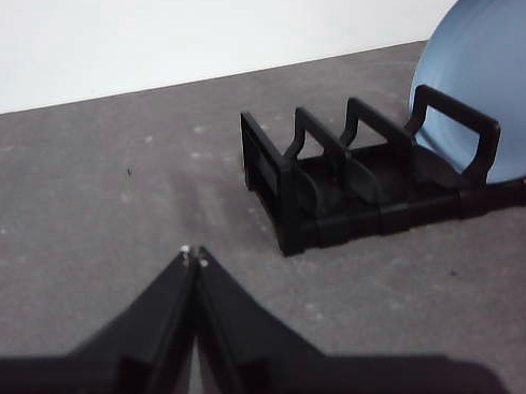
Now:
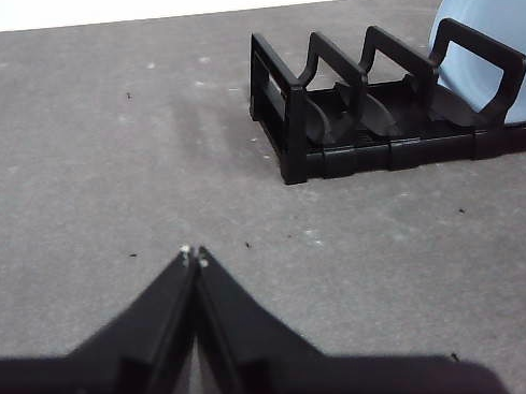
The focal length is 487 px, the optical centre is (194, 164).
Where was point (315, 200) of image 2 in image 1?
[314, 271]
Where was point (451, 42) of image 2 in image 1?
[428, 106]
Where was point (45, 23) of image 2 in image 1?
[46, 101]
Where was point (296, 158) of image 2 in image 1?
[291, 231]
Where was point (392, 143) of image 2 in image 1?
[381, 210]
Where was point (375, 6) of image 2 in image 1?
[358, 63]
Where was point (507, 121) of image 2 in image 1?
[488, 182]
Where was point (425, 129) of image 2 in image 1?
[412, 193]
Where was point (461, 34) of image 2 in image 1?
[437, 100]
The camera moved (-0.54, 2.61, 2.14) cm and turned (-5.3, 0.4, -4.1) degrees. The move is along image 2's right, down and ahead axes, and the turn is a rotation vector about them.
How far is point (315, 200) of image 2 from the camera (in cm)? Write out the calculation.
Match in image 1: (314, 271)
Lens distortion: small
With the camera's turn undone = (314, 271) rotated by (5.3, -0.4, 4.1) degrees = (302, 232)
Disparity in y = 232 - 200 = 32 px
Pixels from centre = 232 - 164 = 68 px
Depth = (focal length · move down - pixels from centre · move ahead) / disparity = (487 · 2.61 - 68 · 2.14) / 32 = (1271.07 - 145.52) / 32 = 1125.55 / 32 = 35.2 cm
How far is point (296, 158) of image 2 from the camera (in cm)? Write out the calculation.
Match in image 1: (291, 231)
Lens distortion: small
With the camera's turn undone = (291, 231) rotated by (5.3, -0.4, 4.1) degrees = (283, 192)
Disparity in y = 192 - 158 = 34 px
Pixels from centre = 192 - 164 = 28 px
Depth = (focal length · move down - pixels from centre · move ahead) / disparity = (487 · 2.61 - 28 · 2.14) / 34 = (1271.07 - 59.92) / 34 = 1211.15 / 34 = 35.6 cm
